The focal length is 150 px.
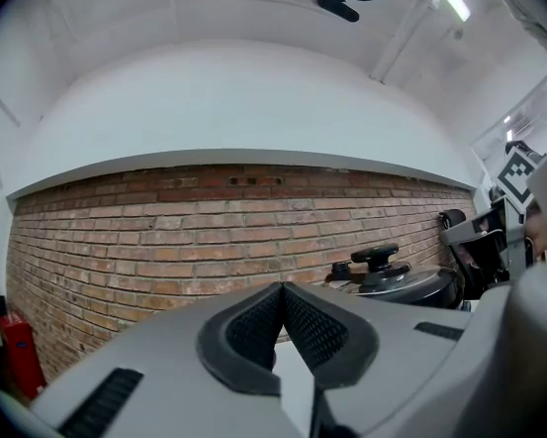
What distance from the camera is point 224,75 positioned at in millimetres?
630

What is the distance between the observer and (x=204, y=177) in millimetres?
600

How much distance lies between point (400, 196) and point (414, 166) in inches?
8.22

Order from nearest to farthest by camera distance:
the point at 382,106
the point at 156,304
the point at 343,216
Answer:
the point at 156,304 → the point at 343,216 → the point at 382,106

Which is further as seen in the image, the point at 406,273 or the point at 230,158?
the point at 230,158

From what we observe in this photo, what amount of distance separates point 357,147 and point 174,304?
99.6 centimetres

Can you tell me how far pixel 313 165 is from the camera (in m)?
0.65

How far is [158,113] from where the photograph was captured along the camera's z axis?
0.49 meters

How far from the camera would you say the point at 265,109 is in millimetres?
575

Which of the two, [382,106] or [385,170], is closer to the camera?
[385,170]

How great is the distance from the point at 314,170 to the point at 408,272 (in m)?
0.60

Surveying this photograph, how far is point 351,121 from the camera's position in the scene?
653mm

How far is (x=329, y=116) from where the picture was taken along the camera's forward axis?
632mm

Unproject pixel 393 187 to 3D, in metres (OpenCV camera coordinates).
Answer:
(0.741, -0.185, 0.758)

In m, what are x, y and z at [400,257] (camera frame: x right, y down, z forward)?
(0.650, 0.209, 0.623)

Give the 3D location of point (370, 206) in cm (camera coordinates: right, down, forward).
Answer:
(49.9, -5.9, 68.4)

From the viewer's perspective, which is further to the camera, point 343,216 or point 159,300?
point 343,216

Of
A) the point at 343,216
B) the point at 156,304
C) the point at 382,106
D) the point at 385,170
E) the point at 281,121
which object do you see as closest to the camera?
the point at 156,304

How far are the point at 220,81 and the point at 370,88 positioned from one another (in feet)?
4.13

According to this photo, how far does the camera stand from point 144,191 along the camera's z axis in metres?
0.54

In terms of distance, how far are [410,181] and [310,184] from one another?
2.751 ft

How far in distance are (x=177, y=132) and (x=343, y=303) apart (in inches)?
27.51

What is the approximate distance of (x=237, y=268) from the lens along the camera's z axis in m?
0.52
